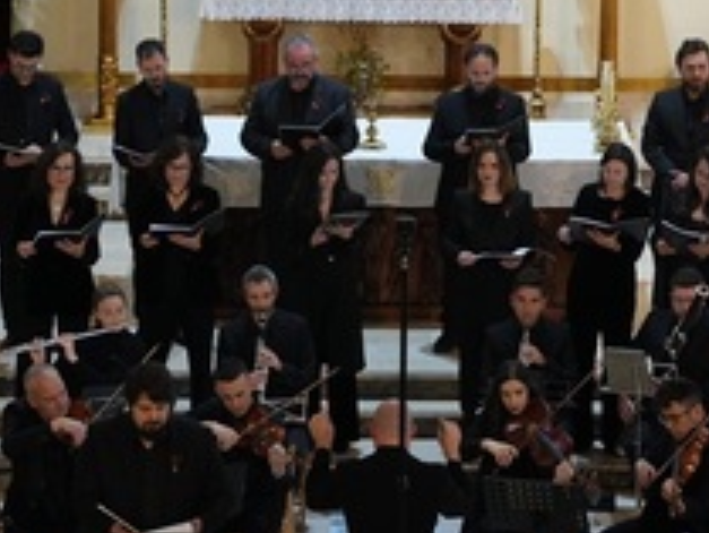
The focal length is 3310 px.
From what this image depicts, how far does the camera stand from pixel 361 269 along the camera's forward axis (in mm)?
15286

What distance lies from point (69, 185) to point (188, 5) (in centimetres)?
627

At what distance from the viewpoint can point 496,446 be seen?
1243 cm

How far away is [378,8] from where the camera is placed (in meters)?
19.9

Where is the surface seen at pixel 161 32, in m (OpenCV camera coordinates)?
(-1.18, -1.43, 20.28)

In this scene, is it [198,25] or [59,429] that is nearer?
[59,429]

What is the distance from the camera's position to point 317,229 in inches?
573

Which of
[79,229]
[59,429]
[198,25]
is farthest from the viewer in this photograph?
[198,25]

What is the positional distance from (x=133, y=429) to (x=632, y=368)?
2.28 metres

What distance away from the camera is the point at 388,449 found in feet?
35.6

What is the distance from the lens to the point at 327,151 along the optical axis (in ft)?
48.3

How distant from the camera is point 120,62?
20562 mm

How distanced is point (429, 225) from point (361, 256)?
122cm

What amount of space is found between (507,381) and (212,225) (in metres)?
2.37

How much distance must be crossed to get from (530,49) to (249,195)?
5.18m

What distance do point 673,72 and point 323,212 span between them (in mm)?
6535

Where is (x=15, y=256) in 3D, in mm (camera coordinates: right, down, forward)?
(-1522, -45, 14897)

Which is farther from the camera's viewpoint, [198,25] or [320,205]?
[198,25]

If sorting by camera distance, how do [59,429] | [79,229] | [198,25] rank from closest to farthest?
[59,429]
[79,229]
[198,25]

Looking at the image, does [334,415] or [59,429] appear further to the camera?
[334,415]

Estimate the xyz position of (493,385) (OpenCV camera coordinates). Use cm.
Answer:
(54, 46, 1273)

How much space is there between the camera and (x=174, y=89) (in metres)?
15.3

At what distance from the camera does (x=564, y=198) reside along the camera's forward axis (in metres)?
16.0
